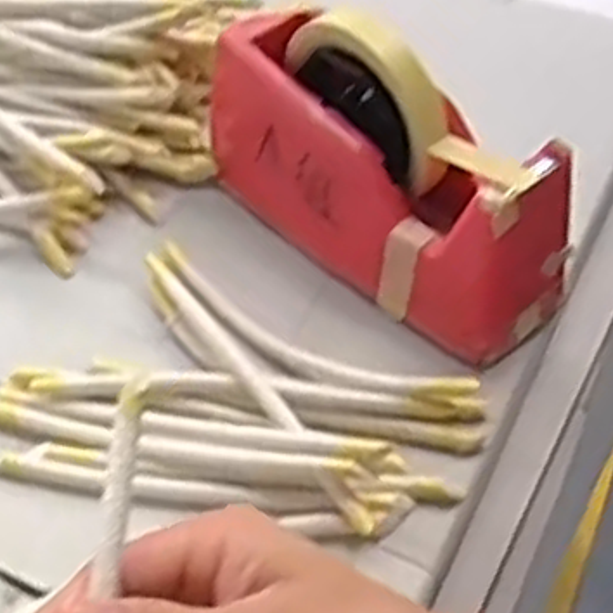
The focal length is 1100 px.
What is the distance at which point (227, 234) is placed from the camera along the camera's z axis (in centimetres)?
60.3

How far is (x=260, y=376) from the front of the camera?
508 mm

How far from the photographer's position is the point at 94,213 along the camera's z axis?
1.978 feet

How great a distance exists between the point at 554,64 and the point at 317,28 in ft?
1.08

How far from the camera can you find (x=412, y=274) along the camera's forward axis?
52.7 cm

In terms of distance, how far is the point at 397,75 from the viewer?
50.7 centimetres

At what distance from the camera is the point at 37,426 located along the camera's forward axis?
1.633ft

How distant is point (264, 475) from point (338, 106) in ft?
0.60

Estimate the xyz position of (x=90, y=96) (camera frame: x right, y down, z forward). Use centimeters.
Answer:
(-12.2, -11.9, 61.8)

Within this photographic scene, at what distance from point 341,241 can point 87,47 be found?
187 millimetres

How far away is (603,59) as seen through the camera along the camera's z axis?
77.7 centimetres

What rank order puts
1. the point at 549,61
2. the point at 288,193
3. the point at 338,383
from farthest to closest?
1. the point at 549,61
2. the point at 288,193
3. the point at 338,383

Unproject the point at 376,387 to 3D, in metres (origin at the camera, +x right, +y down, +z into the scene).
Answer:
(0.032, 0.037, 0.508)

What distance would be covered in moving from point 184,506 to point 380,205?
0.17 metres

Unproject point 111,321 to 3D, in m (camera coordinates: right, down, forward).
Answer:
(-0.098, 0.007, 0.553)

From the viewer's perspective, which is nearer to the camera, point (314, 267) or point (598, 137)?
point (314, 267)

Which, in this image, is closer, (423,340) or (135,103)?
(423,340)

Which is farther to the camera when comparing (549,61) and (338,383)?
(549,61)

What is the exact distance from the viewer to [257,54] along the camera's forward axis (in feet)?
1.81

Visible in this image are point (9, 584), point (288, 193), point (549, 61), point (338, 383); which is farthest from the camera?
point (549, 61)

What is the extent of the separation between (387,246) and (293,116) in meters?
0.08

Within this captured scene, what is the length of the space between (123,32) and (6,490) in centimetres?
26.6

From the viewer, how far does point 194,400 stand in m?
0.51
